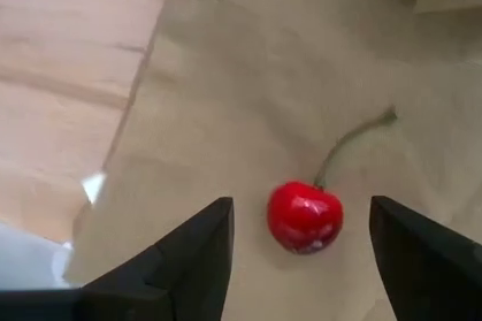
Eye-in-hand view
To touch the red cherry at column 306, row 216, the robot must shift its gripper 0.0cm left, 0.4cm down and 0.3cm forward.
